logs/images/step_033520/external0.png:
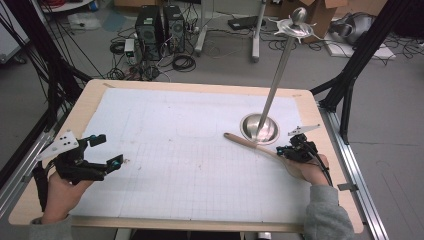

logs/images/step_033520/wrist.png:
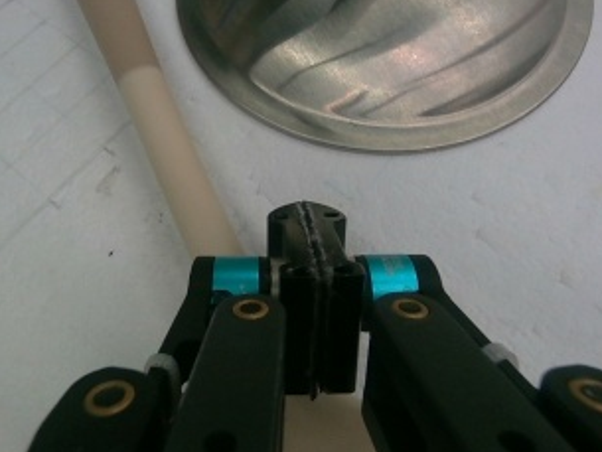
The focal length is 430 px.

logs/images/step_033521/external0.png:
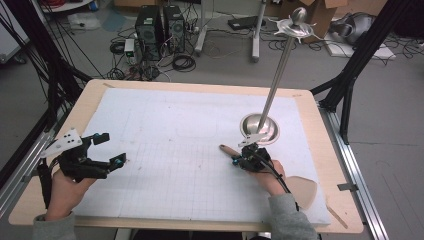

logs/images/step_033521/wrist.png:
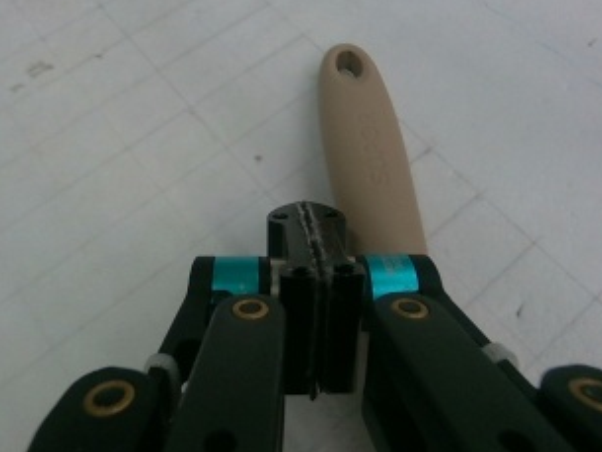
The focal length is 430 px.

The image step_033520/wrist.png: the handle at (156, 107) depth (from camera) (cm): 13.3
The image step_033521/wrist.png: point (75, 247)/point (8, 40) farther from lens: point (8, 40)
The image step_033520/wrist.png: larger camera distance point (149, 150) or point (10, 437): point (149, 150)
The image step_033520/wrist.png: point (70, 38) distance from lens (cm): 15.0
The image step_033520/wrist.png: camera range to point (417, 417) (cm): 5.8
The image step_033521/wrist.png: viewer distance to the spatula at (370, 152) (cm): 12.3
